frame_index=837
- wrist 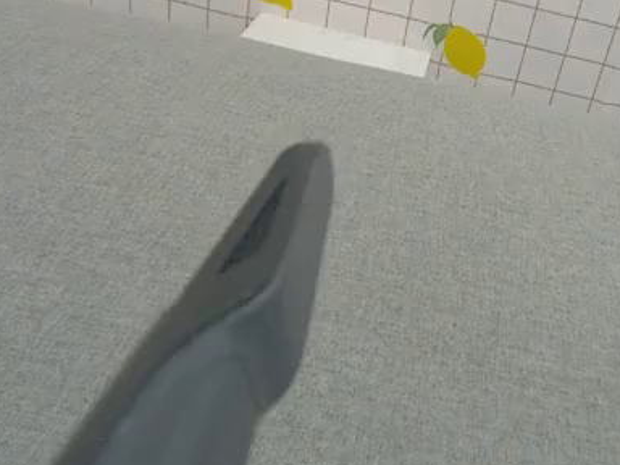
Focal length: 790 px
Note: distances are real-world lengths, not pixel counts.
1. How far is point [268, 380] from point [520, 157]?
32 centimeters.
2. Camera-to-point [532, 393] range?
27 centimeters.
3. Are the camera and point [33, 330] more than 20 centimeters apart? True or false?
True.
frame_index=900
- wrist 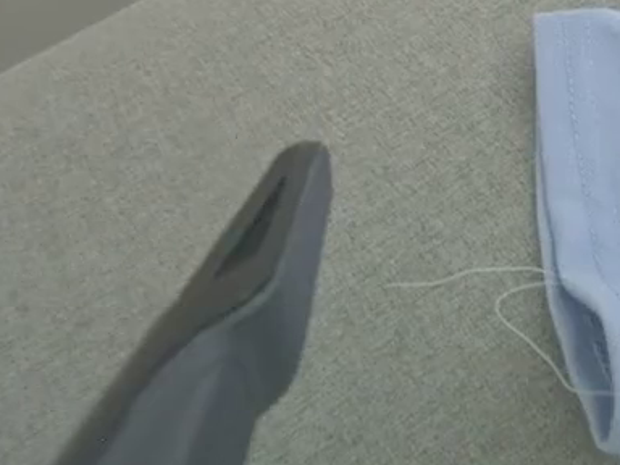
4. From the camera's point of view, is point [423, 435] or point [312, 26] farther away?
Point [312, 26].
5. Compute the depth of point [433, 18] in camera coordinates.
25 centimeters.
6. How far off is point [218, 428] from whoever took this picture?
8 centimeters.
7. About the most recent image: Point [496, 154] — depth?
22 centimeters.
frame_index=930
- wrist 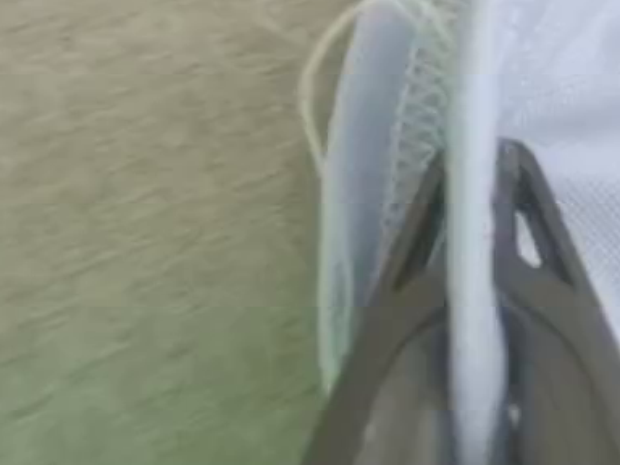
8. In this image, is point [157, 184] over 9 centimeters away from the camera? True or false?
True.
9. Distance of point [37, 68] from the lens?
11 centimeters.
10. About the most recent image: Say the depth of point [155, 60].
11 centimeters.
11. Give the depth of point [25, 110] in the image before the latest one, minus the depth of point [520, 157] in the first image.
-11 centimeters.
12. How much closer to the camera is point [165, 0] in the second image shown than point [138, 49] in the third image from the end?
16 centimeters.
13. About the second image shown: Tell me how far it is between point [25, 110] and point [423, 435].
17 centimeters.
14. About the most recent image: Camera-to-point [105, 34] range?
11 centimeters.
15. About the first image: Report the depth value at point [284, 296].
9 centimeters.
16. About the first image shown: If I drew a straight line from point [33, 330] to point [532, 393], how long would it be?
16 centimeters.
